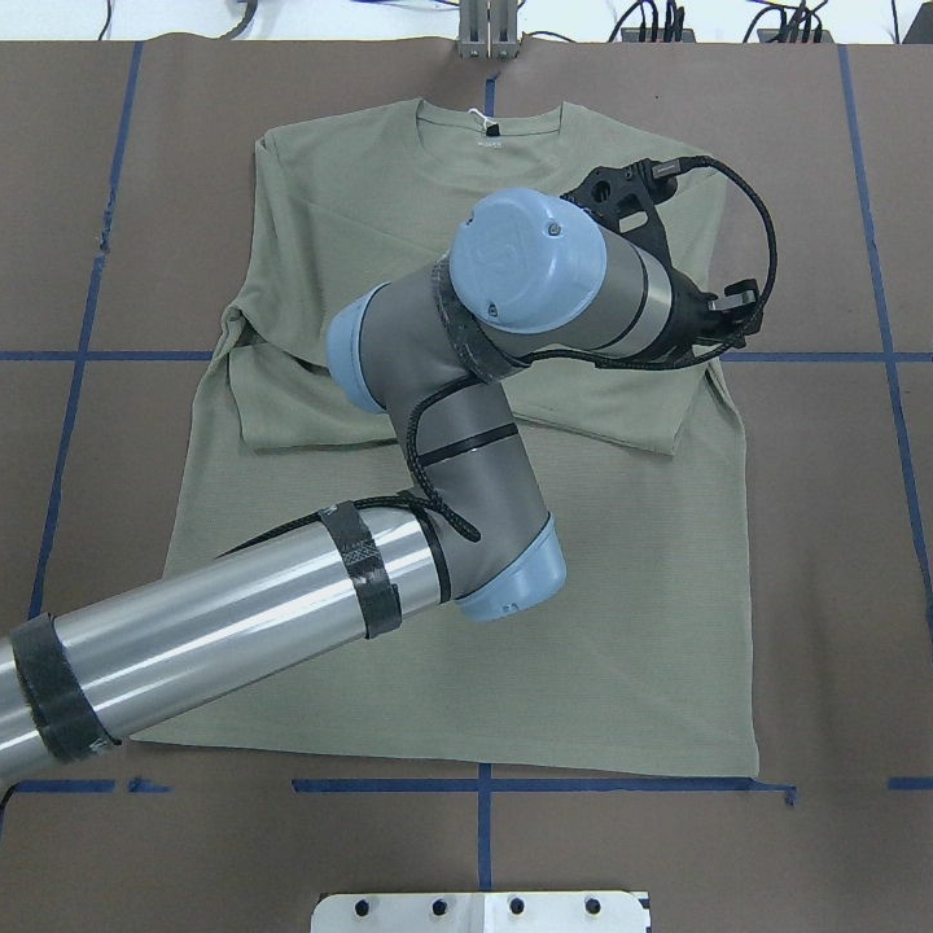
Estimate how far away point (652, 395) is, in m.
0.88
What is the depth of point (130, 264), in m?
0.93
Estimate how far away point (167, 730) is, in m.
0.76
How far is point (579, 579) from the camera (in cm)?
82.1
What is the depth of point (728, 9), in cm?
120.5
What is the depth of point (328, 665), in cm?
78.9
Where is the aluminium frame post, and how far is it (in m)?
(487, 29), 0.991 m
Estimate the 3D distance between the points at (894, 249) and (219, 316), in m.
0.70
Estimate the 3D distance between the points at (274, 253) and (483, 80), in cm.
31.8
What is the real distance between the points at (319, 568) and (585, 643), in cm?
34.5
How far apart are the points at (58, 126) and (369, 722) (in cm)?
73.0
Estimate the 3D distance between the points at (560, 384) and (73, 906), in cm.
60.5
